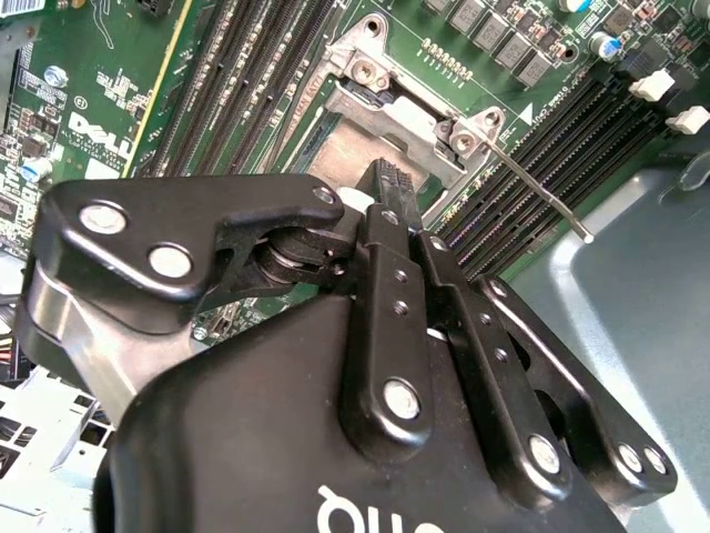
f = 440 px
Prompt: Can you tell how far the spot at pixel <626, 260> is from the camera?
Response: about 172 millimetres

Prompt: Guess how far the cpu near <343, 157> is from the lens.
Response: about 176 millimetres

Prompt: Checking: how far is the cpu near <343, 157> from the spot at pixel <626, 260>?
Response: about 119 millimetres

